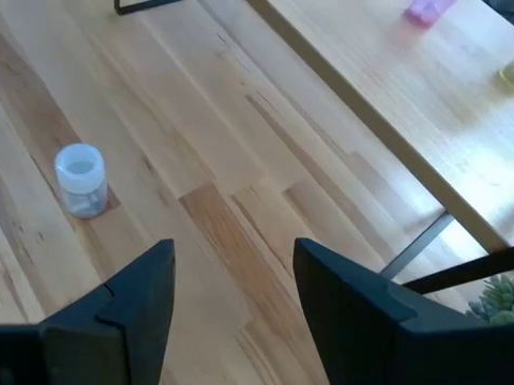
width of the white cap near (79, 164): 31 mm
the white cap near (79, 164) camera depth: 238 mm
